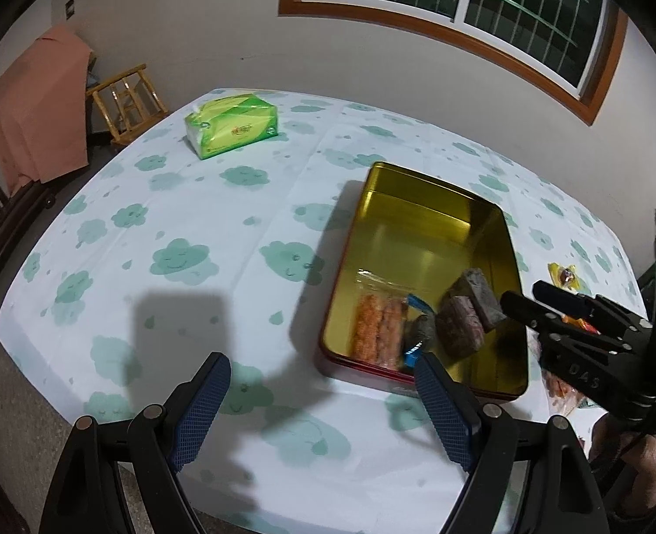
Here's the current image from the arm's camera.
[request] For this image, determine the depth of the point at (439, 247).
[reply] approximately 30 centimetres
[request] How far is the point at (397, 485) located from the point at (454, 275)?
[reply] approximately 22 centimetres
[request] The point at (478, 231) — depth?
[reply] approximately 32 centimetres
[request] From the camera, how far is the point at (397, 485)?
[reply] approximately 15 centimetres
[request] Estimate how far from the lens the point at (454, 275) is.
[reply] approximately 27 centimetres
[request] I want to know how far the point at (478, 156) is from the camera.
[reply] approximately 47 centimetres
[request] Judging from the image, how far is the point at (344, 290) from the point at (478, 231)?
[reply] approximately 21 centimetres
